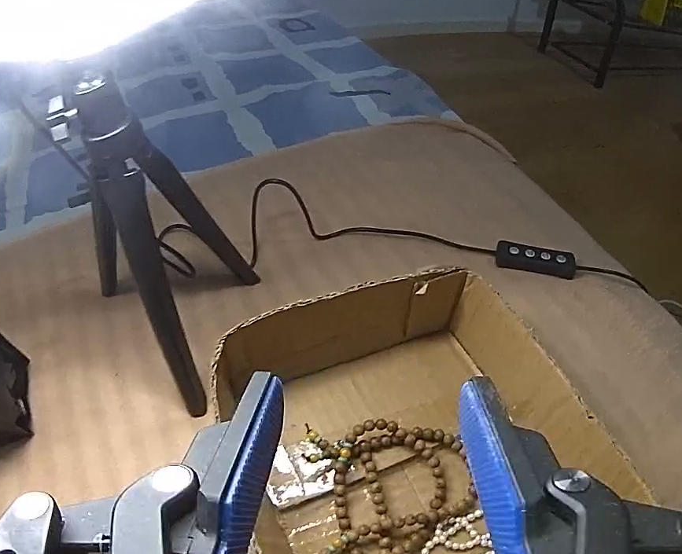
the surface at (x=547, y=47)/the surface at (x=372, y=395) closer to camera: the surface at (x=372, y=395)
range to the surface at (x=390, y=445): 27 cm
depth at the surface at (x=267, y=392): 11 cm
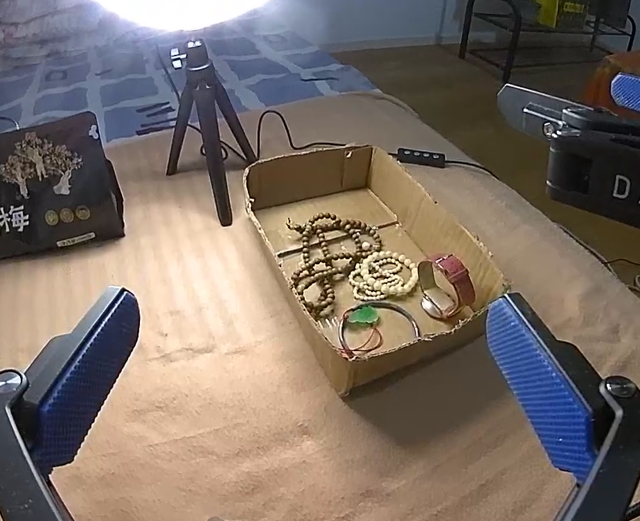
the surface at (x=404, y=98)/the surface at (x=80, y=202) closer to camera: the surface at (x=80, y=202)
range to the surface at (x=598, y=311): 40 cm
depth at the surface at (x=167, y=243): 45 cm
